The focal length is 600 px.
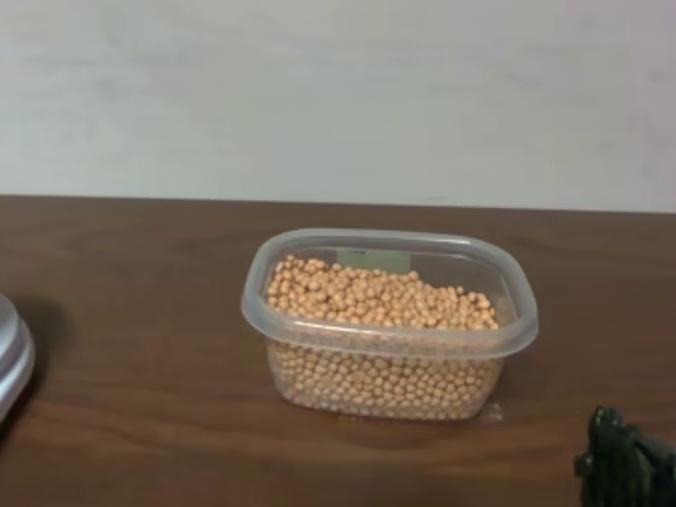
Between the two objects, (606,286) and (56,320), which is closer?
(56,320)

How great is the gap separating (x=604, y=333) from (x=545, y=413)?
10.8 centimetres

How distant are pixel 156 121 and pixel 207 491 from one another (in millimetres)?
400

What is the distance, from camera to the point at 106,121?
1.925 feet

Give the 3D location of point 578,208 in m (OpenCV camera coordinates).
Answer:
(0.237, -0.043, 0.635)

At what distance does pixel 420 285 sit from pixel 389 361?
0.086 m

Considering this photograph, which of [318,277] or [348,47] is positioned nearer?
[318,277]

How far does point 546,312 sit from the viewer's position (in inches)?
18.40

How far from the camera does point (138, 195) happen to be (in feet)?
2.049

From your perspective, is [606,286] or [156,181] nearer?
[606,286]

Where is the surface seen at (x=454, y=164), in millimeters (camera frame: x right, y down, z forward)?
(111, -86, 611)

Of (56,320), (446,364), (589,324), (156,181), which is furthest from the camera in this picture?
(156,181)

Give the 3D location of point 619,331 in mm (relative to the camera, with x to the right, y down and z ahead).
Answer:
(197, 56, 450)

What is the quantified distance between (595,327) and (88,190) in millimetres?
494

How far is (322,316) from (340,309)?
13 millimetres

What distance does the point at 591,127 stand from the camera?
23.47 inches

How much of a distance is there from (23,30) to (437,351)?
497 mm

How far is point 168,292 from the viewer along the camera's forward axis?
465 mm

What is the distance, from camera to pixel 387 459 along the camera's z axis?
0.328 m

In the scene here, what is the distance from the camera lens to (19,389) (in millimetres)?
335

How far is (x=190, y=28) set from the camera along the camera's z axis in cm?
54.9

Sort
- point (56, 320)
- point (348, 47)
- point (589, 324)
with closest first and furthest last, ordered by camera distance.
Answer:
point (56, 320), point (589, 324), point (348, 47)

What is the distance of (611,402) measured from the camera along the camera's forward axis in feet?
1.251
